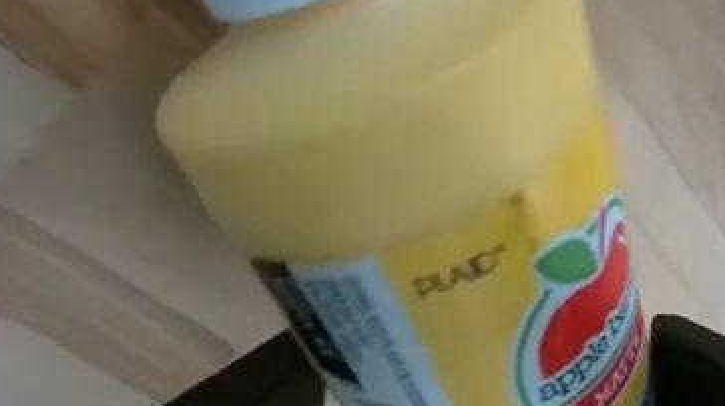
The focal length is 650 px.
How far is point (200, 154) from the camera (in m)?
0.07
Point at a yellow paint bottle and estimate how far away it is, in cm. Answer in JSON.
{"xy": [385, 128], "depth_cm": 5.9}
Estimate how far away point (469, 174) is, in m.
0.06
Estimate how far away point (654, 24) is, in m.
0.11
